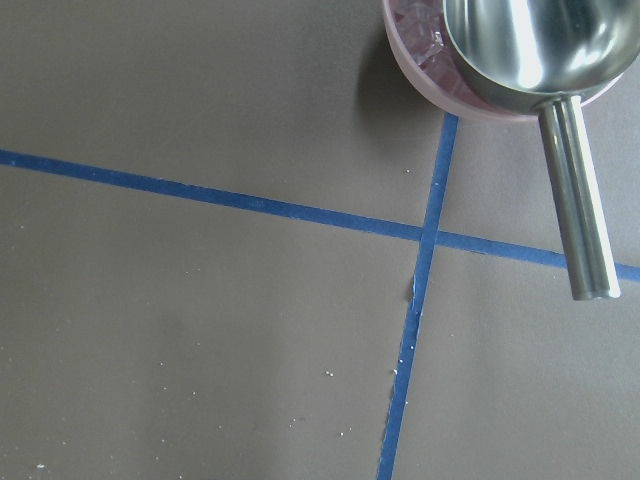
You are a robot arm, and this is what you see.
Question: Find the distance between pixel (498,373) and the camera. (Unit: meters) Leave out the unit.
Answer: 0.32

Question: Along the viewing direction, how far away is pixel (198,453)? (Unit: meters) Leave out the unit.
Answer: 0.31

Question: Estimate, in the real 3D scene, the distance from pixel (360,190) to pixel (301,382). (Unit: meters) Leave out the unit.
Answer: 0.14

